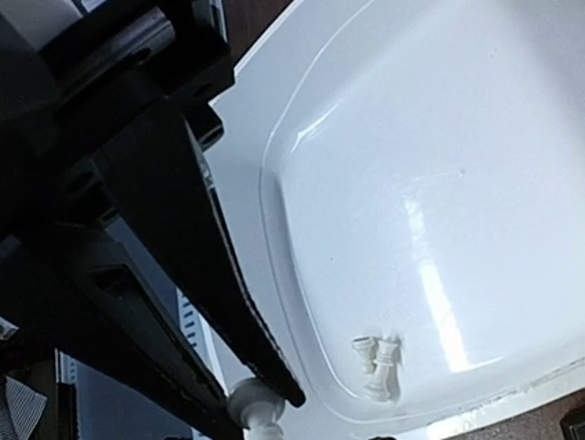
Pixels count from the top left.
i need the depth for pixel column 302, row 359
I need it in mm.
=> 326 mm
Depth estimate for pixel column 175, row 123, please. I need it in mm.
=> 87 mm
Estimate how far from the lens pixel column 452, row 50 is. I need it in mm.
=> 293 mm
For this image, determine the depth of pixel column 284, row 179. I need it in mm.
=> 390 mm
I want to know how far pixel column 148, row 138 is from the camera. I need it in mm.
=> 86 mm
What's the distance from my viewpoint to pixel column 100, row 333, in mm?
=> 92 mm
